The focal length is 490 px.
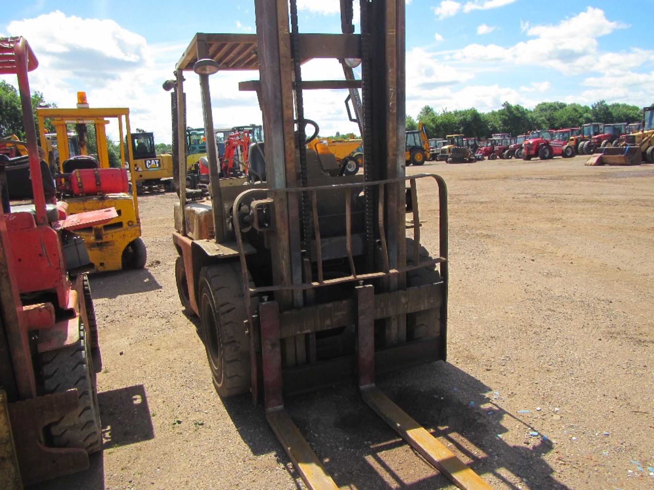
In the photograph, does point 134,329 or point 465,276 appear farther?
point 465,276

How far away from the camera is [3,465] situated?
2688 mm

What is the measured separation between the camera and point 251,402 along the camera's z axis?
13.0 ft

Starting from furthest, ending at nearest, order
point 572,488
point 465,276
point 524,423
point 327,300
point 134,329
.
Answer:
point 465,276 > point 134,329 > point 327,300 > point 524,423 > point 572,488

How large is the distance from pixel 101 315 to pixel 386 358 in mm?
4275

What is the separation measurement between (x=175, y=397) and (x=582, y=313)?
444cm

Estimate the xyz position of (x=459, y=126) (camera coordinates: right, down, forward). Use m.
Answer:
(18.85, -16.86, 70.00)

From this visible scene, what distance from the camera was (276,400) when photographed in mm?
3568

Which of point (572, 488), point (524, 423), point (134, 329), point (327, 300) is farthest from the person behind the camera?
point (134, 329)

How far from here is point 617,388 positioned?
3912mm

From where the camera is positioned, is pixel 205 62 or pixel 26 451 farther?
pixel 205 62

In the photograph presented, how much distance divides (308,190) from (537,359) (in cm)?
271

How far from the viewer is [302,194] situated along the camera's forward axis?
12.4 feet

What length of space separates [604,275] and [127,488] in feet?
21.8

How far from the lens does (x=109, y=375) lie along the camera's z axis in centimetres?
465

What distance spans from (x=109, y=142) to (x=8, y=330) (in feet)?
160

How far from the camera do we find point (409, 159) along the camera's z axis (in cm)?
3819

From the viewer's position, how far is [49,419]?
9.43ft

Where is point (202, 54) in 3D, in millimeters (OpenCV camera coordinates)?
(-1047, -1611, 4145)

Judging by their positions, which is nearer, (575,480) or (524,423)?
(575,480)

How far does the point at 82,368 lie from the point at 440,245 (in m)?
2.70

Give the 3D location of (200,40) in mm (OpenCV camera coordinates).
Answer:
(-1059, -1719, 4121)

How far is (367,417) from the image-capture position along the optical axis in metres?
3.60
